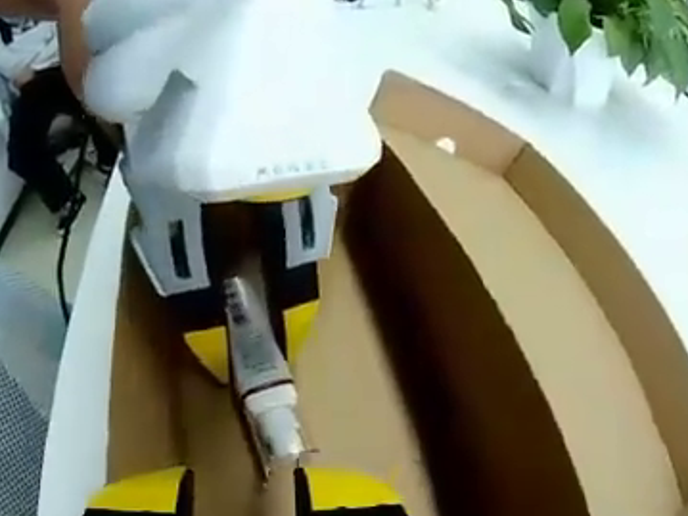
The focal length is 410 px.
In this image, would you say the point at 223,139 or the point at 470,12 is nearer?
the point at 223,139

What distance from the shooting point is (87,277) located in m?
0.29

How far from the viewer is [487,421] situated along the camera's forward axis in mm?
166

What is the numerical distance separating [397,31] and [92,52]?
31.18 inches

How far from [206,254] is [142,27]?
111mm

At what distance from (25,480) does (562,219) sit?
445 millimetres

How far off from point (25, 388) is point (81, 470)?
0.10 m

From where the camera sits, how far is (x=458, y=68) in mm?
572

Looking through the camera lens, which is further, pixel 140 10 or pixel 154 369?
pixel 154 369

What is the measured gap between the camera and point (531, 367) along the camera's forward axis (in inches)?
5.37

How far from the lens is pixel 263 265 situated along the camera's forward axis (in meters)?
0.20

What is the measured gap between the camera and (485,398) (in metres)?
0.17

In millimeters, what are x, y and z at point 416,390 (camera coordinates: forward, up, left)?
(220, -73, -44)

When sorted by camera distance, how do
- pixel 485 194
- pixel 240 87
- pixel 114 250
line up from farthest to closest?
pixel 114 250, pixel 485 194, pixel 240 87

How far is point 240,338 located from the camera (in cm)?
19.9

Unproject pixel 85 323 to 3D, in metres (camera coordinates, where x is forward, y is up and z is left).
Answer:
(0.254, -0.047, 0.191)

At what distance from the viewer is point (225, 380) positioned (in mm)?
197

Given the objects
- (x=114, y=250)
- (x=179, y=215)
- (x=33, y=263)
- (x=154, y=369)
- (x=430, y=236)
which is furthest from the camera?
(x=33, y=263)

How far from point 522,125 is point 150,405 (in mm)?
480

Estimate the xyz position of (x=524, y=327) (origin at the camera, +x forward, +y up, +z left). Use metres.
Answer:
(0.154, -0.026, -0.076)

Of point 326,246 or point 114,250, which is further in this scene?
point 114,250

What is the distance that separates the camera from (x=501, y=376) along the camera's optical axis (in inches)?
6.16

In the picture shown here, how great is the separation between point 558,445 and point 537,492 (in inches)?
0.95
